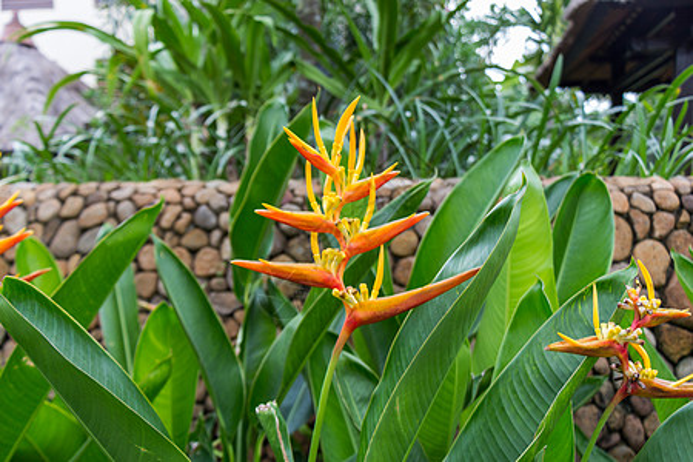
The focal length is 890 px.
Operator: Depth check: is the orange and yellow flower at 345,228 in front of the surface at 610,287 from the camera's point of view? Reply YES or NO.
Robot: YES
Operator: Can you tell how far the yellow flower tip at 595,311 is from the camera, in mm? Reply in plain English.
Robot: 611 mm from the camera.
Operator: What distance is the surface at 502,391 from the camera at, in mm? Reply in plain English.
Robot: Approximately 702 mm.
Operator: distance from the yellow flower tip at 595,311 to the orange and yellow flower at 345,228, in mm? Reply in plain English.
Robot: They're about 180 mm apart.
Operator: i need the depth for the surface at 451,333
I need it in mm. Reply in plain English.
Robot: 669 mm, roughly.
